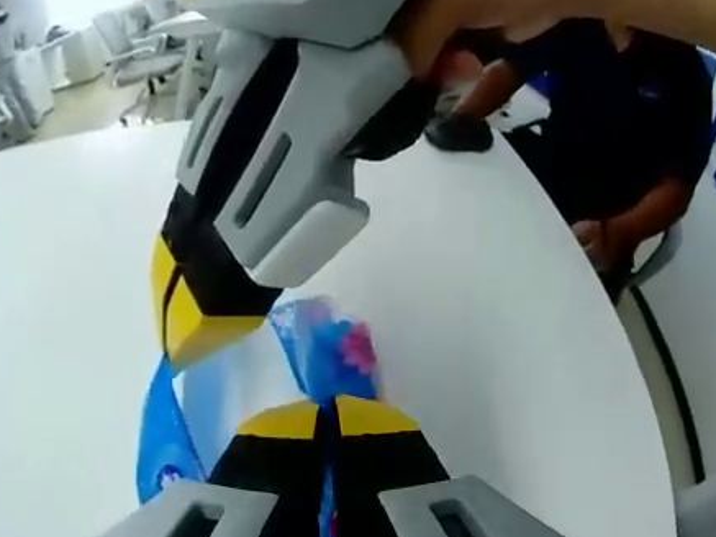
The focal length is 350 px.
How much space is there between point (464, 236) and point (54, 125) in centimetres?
348.8

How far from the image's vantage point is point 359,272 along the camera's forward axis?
0.793ft

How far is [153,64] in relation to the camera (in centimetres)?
175.3

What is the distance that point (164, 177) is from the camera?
0.986ft

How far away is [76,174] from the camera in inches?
11.76

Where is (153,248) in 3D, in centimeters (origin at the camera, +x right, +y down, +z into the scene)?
(-16.1, -1.4, 23.8)

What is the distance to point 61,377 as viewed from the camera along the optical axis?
15.4 centimetres

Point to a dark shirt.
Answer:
(636, 133)

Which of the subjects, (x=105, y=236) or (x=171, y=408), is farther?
(x=105, y=236)

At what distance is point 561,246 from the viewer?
0.282 metres

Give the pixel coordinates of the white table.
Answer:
[5,313]

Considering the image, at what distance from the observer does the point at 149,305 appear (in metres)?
0.204

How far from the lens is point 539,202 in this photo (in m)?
0.326

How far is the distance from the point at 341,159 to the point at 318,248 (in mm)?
22

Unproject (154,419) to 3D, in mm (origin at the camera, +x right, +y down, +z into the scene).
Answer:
(-81, 64, 113)

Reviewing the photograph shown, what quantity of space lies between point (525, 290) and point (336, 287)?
14.3 centimetres

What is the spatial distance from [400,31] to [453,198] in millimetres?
264

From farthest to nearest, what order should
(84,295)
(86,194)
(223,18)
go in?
1. (86,194)
2. (84,295)
3. (223,18)

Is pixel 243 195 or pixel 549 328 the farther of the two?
pixel 549 328
